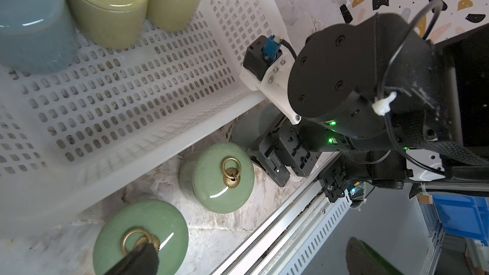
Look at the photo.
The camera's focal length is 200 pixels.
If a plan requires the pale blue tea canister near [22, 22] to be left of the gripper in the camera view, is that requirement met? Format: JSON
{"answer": "yes"}
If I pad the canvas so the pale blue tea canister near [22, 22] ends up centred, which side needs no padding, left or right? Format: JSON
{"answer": "right"}
